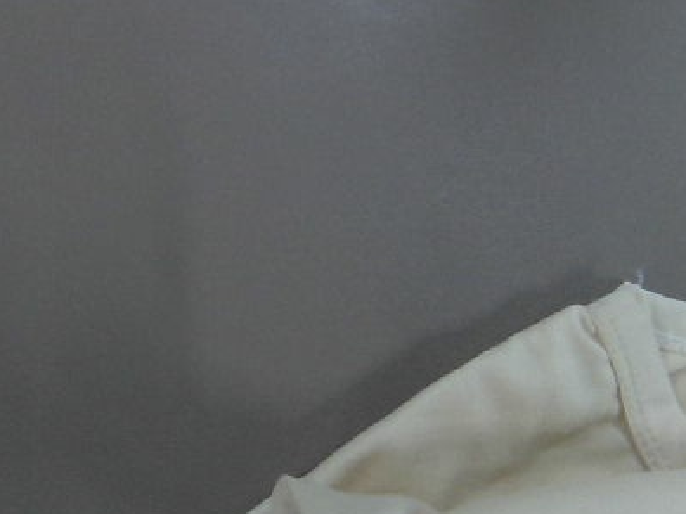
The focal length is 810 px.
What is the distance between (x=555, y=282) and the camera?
0.809 ft

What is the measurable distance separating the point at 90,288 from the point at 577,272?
0.142 meters

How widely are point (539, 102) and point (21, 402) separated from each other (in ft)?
0.585

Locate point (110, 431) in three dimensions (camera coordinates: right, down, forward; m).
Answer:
(-0.059, 0.044, 0.203)

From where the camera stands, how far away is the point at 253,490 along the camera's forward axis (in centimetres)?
20.9

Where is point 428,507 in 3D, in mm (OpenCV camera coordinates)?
(20, 60, 201)

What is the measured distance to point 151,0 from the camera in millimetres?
237

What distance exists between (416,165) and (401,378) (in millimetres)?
64

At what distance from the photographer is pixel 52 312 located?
20.6cm

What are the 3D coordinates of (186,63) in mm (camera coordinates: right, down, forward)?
(-47, -58, 234)

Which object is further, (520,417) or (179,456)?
(520,417)

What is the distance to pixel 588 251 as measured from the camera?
25.2 cm

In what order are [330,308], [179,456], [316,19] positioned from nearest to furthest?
[179,456] < [330,308] < [316,19]

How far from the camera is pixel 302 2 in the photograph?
249 millimetres

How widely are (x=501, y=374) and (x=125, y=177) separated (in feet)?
0.388

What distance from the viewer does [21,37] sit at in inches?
8.78

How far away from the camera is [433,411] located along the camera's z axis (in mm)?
224

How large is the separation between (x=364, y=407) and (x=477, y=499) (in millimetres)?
36

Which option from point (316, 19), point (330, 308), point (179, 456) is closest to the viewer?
point (179, 456)

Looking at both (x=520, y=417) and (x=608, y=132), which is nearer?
(x=520, y=417)

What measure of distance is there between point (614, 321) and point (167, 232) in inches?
5.13

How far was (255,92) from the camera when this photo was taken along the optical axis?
0.778ft

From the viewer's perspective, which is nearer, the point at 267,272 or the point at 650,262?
the point at 267,272
